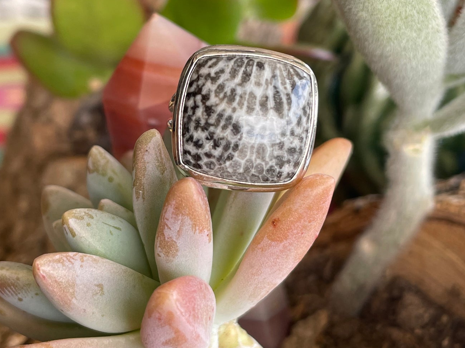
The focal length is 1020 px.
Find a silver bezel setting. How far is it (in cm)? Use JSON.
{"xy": [180, 113], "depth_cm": 15.0}
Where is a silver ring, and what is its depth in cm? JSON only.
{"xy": [244, 118], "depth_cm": 14.4}
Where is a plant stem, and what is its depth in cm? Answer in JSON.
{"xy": [390, 216], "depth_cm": 19.4}
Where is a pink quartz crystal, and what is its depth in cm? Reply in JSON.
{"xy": [146, 81], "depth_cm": 17.8}
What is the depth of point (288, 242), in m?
0.147
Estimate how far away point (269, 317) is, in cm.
19.4
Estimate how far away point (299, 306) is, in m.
0.207
